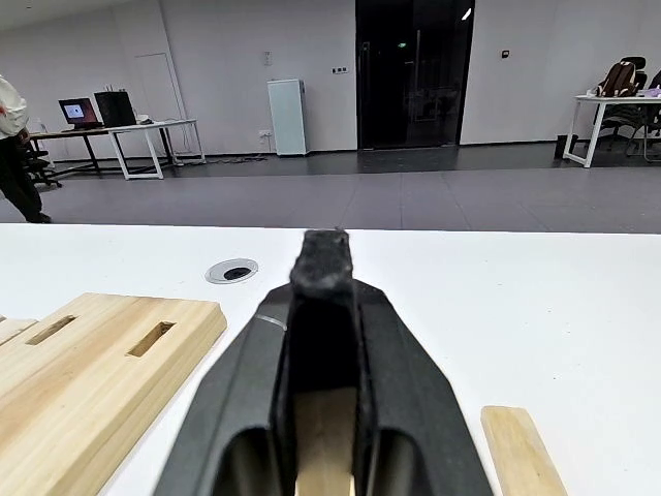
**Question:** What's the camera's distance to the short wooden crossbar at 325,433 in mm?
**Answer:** 70 mm

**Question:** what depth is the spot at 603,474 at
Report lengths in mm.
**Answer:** 134 mm

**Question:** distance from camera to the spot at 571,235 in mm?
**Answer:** 341 mm

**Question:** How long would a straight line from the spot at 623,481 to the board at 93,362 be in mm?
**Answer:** 275 mm

